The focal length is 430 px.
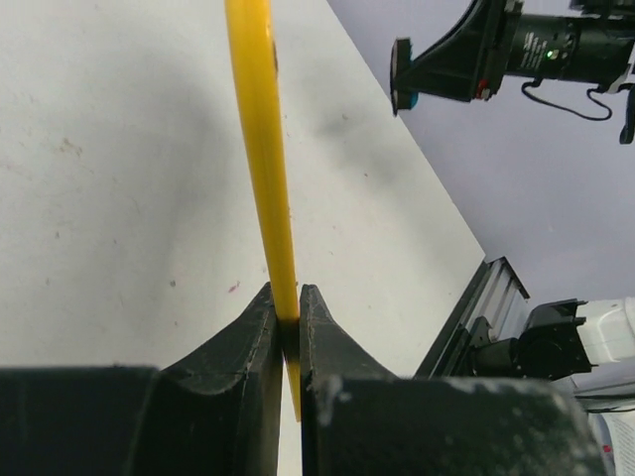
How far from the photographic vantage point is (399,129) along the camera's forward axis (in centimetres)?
74.6

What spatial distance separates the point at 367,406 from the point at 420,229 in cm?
63.3

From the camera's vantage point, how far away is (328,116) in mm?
601

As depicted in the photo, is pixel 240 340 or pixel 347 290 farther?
pixel 347 290

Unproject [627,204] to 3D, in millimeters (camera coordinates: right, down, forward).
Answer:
(489, -52, 681)

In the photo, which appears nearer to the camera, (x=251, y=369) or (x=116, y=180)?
(x=251, y=369)

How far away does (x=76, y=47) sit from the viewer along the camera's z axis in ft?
1.172

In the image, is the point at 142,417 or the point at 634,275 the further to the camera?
the point at 634,275

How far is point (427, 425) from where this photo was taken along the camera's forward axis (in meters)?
0.031

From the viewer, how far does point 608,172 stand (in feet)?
2.229

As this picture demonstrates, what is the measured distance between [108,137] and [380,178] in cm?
38.6

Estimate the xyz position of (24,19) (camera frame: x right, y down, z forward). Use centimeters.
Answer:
(-23.3, -17.4, 33.4)

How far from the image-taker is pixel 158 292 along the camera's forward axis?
0.317m

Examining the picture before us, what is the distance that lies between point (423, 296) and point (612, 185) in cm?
37.9

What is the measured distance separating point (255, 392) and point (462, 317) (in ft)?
1.964

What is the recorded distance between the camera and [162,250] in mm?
334

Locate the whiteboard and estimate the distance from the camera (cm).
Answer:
(178, 149), 38.8 cm

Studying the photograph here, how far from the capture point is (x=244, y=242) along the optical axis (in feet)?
1.300
